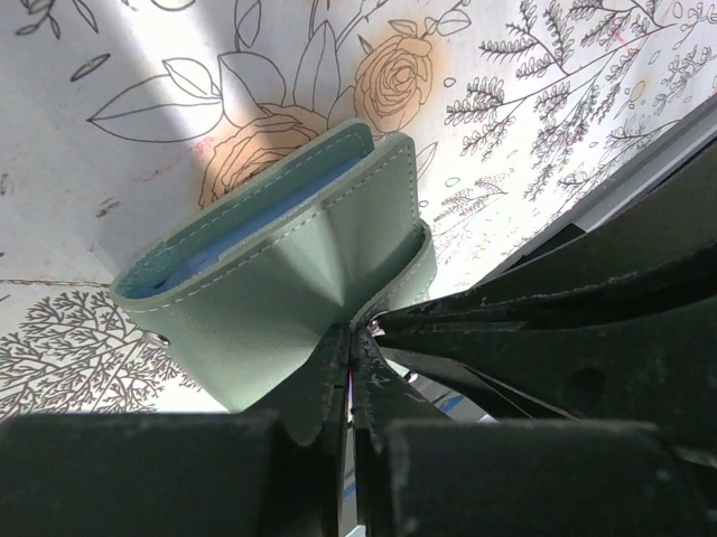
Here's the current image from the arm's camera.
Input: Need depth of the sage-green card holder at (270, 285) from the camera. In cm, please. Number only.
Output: 12.1
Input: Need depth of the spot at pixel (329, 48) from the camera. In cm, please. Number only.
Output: 10.9
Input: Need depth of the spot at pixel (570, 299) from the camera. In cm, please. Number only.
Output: 8.8
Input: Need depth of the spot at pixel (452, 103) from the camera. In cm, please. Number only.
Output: 14.3
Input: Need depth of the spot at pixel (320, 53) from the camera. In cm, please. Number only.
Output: 10.8
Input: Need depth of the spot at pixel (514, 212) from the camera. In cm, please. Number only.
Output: 20.3
